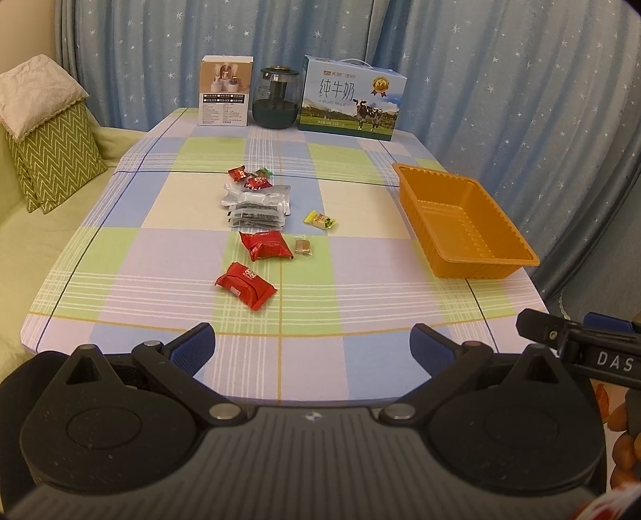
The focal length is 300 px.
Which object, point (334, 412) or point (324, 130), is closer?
point (334, 412)

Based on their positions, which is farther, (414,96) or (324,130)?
(414,96)

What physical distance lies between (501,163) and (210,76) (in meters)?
1.07

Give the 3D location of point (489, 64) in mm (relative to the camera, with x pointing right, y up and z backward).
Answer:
(594, 637, -731)

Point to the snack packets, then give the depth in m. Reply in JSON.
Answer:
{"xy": [256, 223], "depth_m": 0.442}

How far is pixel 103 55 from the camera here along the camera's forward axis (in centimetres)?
90.2

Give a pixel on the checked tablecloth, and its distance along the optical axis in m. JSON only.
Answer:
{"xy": [168, 256], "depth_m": 0.378}

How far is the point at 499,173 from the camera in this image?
102.2 centimetres

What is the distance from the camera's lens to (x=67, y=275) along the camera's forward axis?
31.4 cm

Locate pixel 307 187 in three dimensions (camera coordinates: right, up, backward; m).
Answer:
(-0.010, 0.123, -0.555)

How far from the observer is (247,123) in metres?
0.74

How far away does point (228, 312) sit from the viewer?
0.33m

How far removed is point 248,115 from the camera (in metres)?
0.80

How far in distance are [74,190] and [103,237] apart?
89.6 cm

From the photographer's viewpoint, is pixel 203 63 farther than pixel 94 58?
No

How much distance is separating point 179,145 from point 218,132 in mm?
120

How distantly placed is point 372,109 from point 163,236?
0.64 m

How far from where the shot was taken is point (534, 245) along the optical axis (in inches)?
42.01

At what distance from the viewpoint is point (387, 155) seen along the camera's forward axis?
28.87 inches
